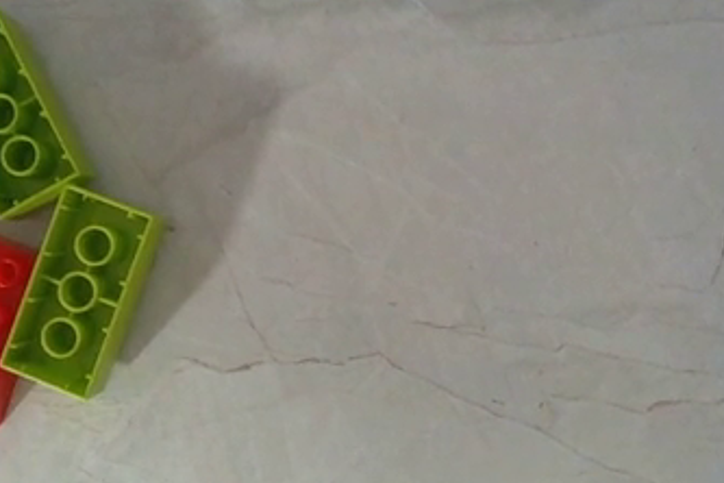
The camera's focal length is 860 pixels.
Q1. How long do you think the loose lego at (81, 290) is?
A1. Estimated 6.4 cm.

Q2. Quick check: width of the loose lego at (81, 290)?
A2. Roughly 3.5 cm.

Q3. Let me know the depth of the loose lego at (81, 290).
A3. About 28.4 cm from the camera.

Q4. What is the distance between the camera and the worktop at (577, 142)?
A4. 28.6 cm or so.

